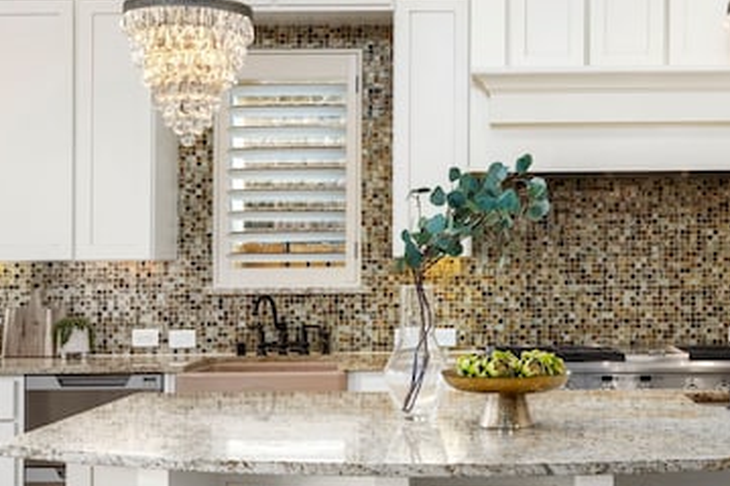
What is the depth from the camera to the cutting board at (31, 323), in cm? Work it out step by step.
Opposite edges: (36, 289), (36, 358)
Real size parallel to the image plane ≈ 32.3 cm
Size in pixels = 358 − 289 = 69 px
Focal length ≈ 1080 px
Distance from the camera = focal length × real size / size in pixels = 1080 × 32.3 / 69 = 505.6 cm
